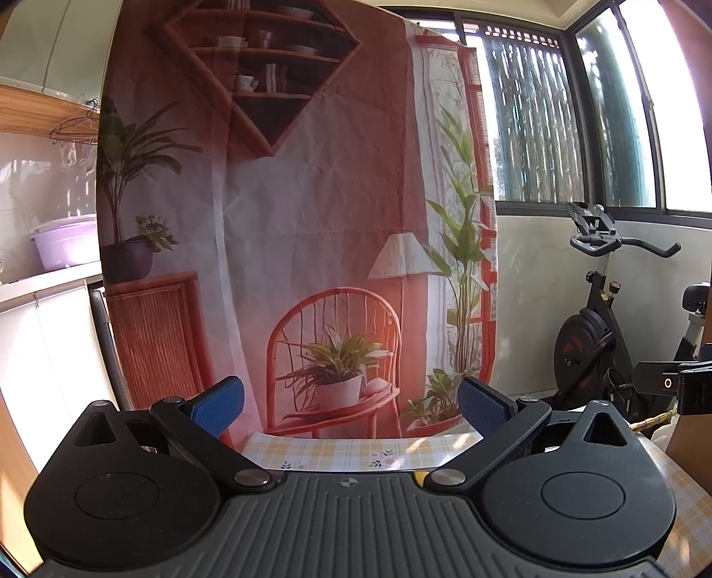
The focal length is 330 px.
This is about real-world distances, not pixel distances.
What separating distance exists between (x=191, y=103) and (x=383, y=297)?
0.695 meters

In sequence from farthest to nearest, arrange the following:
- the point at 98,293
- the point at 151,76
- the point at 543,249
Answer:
1. the point at 543,249
2. the point at 98,293
3. the point at 151,76

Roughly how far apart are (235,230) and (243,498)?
692mm

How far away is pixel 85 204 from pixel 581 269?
2601 millimetres

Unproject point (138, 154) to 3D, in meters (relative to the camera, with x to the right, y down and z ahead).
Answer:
(-0.436, -0.303, 0.537)

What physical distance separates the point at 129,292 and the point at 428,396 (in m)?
0.949

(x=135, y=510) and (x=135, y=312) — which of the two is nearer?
(x=135, y=510)

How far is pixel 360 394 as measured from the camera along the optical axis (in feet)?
3.007

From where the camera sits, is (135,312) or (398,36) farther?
(398,36)

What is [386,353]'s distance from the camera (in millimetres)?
950

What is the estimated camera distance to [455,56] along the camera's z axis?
94.7 cm

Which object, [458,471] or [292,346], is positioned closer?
[458,471]

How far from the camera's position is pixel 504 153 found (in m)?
1.538

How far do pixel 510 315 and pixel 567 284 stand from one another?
380mm

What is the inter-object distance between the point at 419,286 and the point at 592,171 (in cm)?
147.6

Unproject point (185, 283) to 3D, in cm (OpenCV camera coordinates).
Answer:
(-34.1, -3.7, 63.6)

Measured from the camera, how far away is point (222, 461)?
0.066m

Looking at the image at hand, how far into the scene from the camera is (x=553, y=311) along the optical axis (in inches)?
60.40

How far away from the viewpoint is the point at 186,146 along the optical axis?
58.8 centimetres

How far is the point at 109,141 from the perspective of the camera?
49.6cm

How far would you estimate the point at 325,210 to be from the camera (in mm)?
778

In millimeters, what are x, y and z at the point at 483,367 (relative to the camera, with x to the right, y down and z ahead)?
(522, 256, 1207)

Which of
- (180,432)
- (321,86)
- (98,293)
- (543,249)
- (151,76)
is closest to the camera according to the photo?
(180,432)
